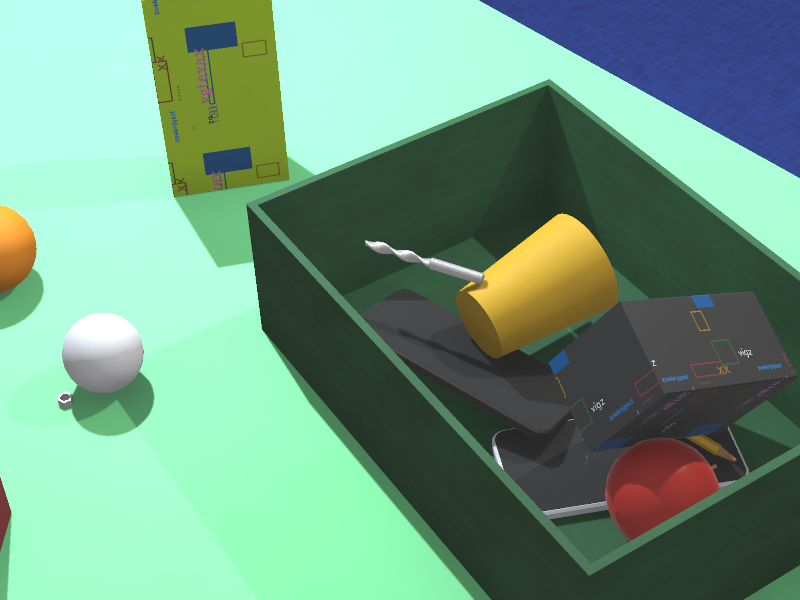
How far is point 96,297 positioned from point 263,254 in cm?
17.3

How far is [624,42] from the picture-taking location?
289.8cm

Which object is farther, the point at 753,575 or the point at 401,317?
the point at 401,317

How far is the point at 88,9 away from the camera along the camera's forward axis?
1.46 metres

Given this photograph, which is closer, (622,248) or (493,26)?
(622,248)

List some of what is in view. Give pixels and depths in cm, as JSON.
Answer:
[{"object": "ball", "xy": [102, 353], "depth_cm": 104.1}]

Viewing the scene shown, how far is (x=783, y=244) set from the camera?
117.6 centimetres

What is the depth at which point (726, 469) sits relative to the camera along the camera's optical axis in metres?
1.00

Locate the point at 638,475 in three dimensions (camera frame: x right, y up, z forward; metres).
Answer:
(0.145, -0.107, 0.920)

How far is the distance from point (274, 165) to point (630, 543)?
53.7 cm

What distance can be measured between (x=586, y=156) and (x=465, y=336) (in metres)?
0.17

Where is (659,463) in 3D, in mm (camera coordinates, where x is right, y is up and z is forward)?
(157, -99, 919)

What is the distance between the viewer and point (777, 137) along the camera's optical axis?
2.67m

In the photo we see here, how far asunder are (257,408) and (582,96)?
45.0 cm

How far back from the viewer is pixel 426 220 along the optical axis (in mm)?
1147

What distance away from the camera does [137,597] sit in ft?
3.11

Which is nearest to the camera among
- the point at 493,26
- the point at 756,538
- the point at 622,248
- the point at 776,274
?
the point at 756,538

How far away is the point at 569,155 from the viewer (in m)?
1.15
